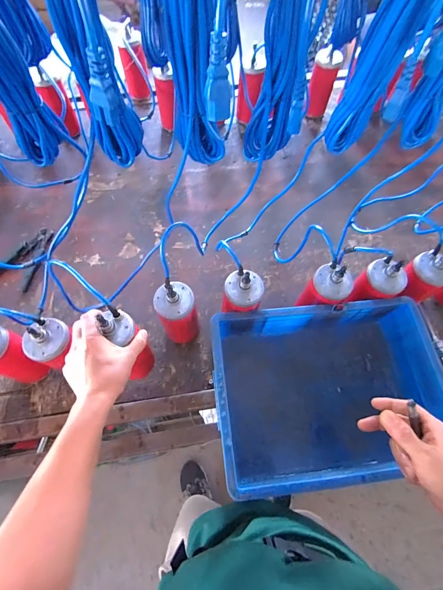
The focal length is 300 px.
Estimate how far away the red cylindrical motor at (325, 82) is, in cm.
93.1
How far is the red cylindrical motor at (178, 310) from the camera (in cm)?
62.0
